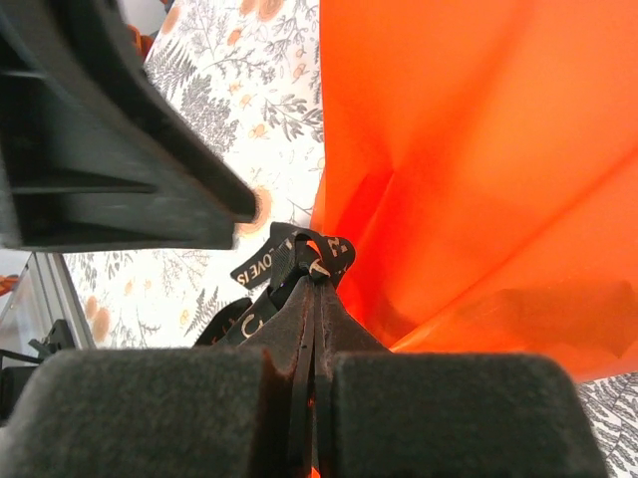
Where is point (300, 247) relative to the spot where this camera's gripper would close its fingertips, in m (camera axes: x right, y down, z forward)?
(-0.006, -0.015, 0.008)

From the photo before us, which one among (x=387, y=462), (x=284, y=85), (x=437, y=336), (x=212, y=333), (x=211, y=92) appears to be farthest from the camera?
(x=211, y=92)

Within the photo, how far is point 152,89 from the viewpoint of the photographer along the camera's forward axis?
0.173m

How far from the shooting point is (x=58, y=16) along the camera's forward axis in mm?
133

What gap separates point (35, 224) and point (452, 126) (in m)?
0.201

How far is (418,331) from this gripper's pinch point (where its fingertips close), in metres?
0.075

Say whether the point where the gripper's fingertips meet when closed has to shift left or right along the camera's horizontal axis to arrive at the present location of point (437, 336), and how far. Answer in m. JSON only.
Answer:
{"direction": "right", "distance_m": 0.058}

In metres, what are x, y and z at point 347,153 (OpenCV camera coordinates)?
(0.015, -0.047, 0.220)

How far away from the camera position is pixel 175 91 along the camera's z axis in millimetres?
477

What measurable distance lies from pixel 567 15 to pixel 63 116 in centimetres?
22.8

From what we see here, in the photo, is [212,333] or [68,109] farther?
[212,333]

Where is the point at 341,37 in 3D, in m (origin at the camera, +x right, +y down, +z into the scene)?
(0.012, -0.115, 0.224)

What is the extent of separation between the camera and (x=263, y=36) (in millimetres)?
389

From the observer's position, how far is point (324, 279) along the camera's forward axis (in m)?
0.140

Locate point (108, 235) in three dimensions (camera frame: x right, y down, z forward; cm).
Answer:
(-8.4, -0.1, 15.4)

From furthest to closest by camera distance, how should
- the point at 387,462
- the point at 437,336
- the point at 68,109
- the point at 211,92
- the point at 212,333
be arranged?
1. the point at 211,92
2. the point at 212,333
3. the point at 437,336
4. the point at 68,109
5. the point at 387,462

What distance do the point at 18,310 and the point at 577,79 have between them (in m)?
0.800

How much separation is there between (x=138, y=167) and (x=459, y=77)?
0.172 m

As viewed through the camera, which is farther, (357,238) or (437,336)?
(357,238)

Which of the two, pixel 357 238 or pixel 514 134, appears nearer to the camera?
pixel 514 134

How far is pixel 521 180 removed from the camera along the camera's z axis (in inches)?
7.53

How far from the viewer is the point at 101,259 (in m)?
0.499

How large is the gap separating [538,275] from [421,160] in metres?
0.087

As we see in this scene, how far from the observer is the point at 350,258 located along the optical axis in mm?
169

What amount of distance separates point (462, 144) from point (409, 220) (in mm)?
49

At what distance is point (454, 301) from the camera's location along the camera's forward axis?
7.74 inches

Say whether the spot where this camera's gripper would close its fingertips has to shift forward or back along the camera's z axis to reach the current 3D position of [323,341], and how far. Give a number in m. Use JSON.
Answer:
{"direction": "back", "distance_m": 0.063}
